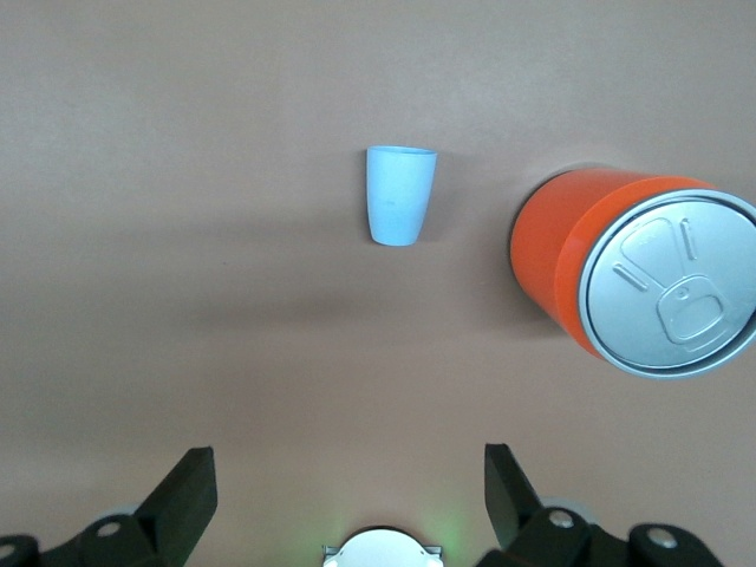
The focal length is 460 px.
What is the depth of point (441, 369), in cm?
62.8
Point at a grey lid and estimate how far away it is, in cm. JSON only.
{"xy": [667, 282], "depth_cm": 37.0}
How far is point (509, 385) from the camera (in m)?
0.63
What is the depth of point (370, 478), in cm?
68.5
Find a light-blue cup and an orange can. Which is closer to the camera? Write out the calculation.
Light-blue cup: at (399, 171), depth ≈ 49.0 cm
Orange can: at (639, 260), depth ≈ 36.7 cm
Comparison: 36.7 < 49.0
Closer: orange can
